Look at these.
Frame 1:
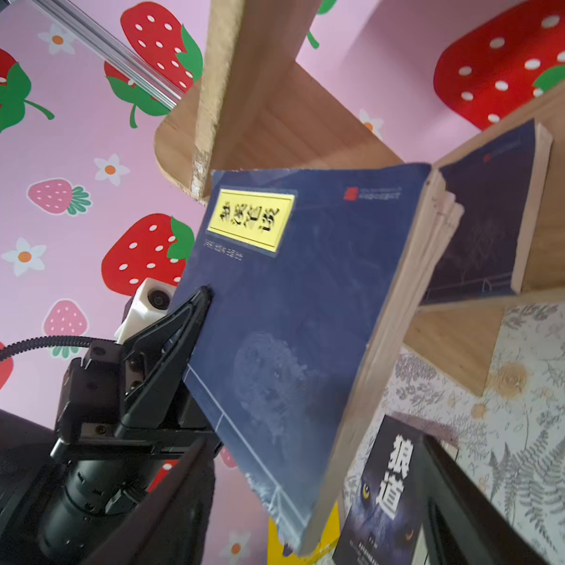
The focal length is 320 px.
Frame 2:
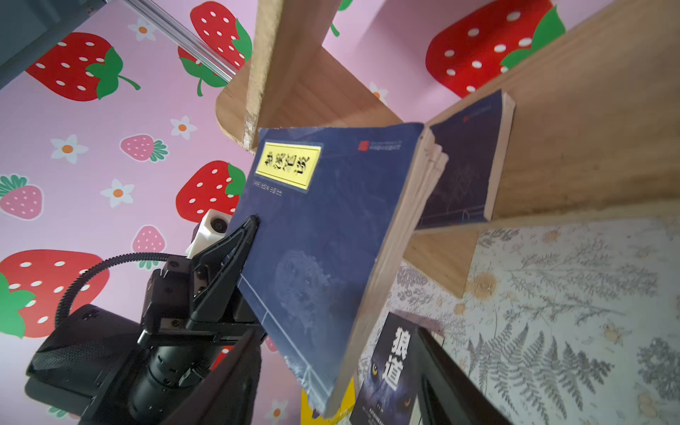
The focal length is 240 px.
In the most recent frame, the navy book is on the right.
